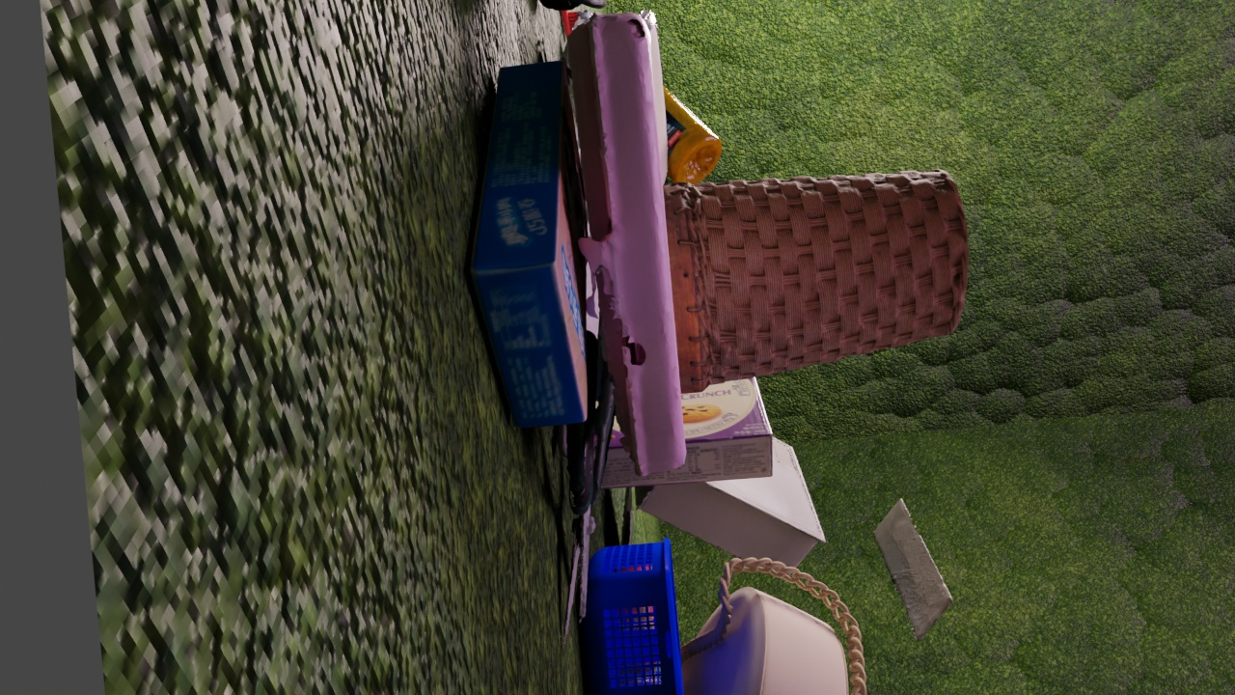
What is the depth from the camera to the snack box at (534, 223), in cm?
38.9
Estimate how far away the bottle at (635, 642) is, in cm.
68.6
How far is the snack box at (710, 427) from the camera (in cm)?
74.8
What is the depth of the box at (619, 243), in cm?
42.7
